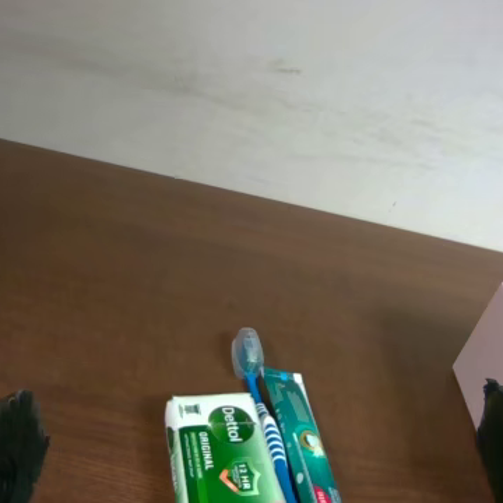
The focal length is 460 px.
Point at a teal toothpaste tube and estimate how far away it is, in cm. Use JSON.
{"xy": [309, 463], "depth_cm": 26.6}
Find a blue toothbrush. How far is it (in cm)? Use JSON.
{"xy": [246, 344], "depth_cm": 33.6}
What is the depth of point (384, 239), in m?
0.598
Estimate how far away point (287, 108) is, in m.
0.569
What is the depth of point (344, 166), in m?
0.600
